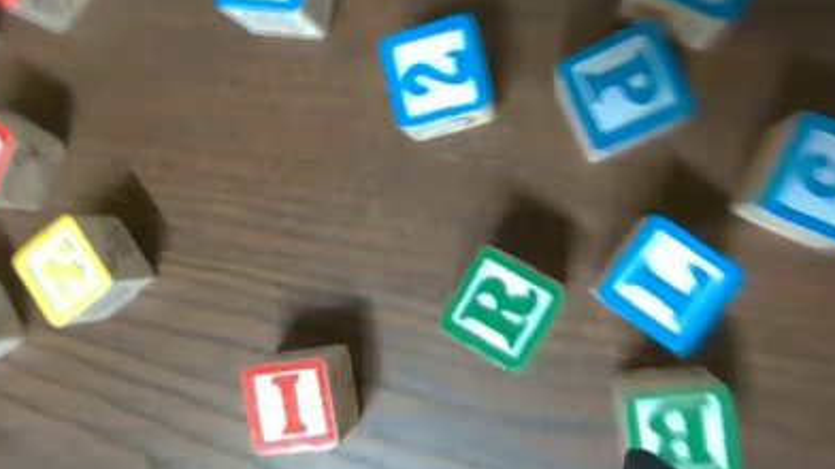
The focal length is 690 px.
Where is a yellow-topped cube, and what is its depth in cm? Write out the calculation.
Location: (82, 267)
Edges: (34, 299), (131, 237)
Size in pixels = sqrt((131 - 34)^2 + (299 - 237)^2) = 115 px
Physical size: about 4.0 cm
Distance = focal length * physical size / size in pixels = 690 * 4.0 / 115 = 24.0 cm
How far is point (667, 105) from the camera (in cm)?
19.7
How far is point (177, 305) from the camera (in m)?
0.268
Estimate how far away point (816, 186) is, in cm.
18.9
